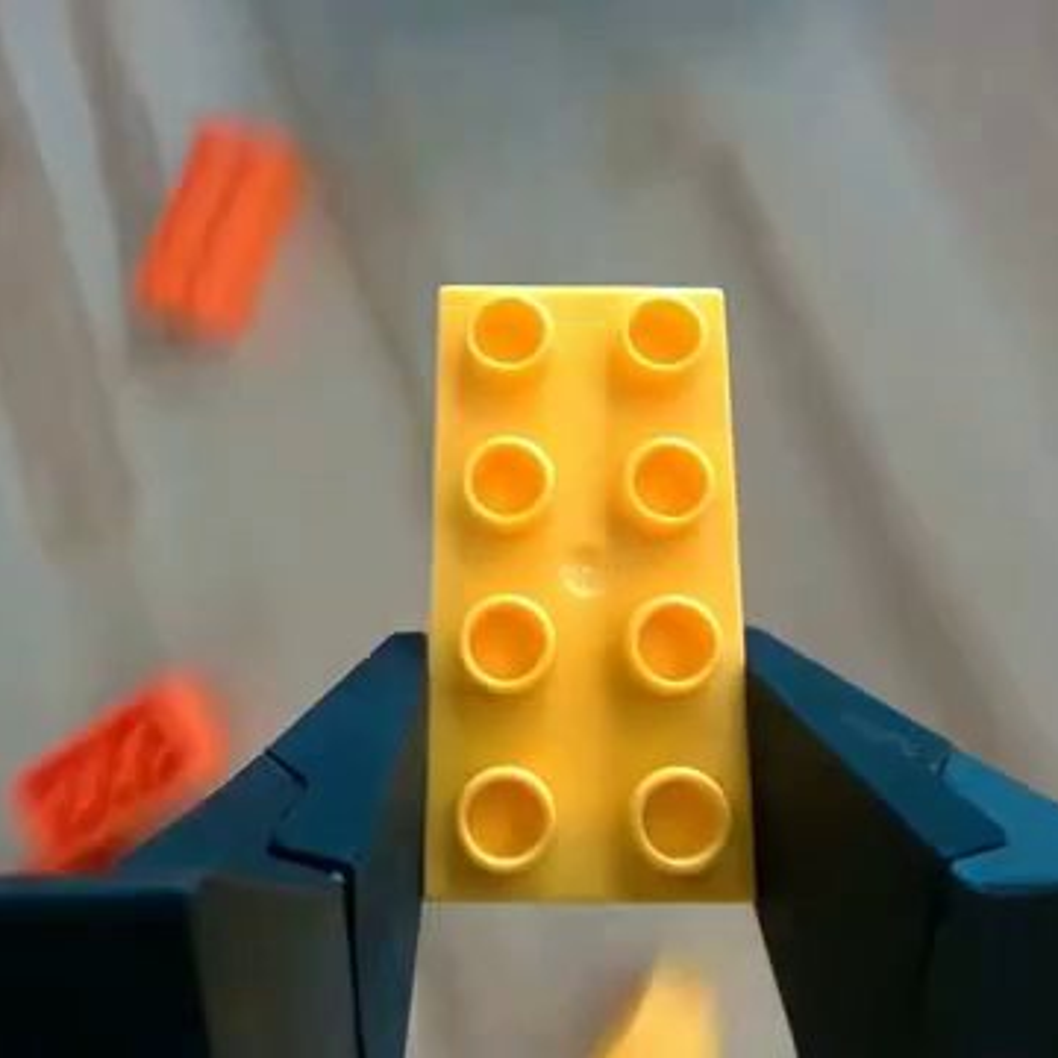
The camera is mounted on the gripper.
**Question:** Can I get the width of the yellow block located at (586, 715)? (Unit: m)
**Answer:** About 0.029 meters across.

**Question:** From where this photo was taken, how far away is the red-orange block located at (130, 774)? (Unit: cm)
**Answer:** Depth: 28.6 centimeters.

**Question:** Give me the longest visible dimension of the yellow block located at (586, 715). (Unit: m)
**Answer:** 0.059 meters or so.

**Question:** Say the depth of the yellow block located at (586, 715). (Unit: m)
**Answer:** Its depth is about 0.087 meters.

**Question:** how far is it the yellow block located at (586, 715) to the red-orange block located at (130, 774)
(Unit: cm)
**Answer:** 23.9 centimeters or so.

